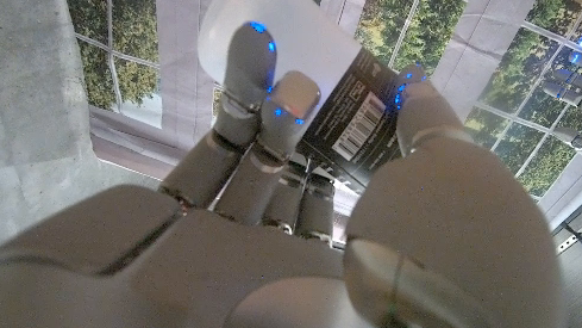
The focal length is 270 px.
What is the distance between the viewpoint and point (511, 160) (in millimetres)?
734

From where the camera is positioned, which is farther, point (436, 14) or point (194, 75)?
point (194, 75)

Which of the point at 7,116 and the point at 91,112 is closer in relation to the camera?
the point at 7,116

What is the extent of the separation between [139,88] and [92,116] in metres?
0.21

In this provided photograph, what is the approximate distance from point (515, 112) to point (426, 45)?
12.57 inches

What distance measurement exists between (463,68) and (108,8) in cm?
91.4

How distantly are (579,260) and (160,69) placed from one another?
223.9 cm

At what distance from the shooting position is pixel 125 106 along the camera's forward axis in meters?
0.89

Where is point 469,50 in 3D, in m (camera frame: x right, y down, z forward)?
(0.452, -0.264, 0.618)

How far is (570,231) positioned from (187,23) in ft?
7.21

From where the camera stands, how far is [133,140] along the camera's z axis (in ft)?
3.11

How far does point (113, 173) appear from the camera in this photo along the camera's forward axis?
1236mm

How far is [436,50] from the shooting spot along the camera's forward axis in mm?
633

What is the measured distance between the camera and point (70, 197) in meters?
1.05

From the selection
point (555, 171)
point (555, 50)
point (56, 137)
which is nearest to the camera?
point (555, 50)

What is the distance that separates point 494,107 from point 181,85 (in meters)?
0.89

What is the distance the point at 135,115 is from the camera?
0.90m

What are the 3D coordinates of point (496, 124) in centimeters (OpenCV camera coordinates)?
(59.1, -10.4, 69.2)

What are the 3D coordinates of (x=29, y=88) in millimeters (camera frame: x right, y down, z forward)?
(-645, -174, 761)

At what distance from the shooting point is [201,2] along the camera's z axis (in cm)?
68.4

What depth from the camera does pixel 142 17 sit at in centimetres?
73.0

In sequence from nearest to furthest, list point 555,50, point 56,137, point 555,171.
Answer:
point 555,50 → point 555,171 → point 56,137

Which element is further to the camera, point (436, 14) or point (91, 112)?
point (91, 112)
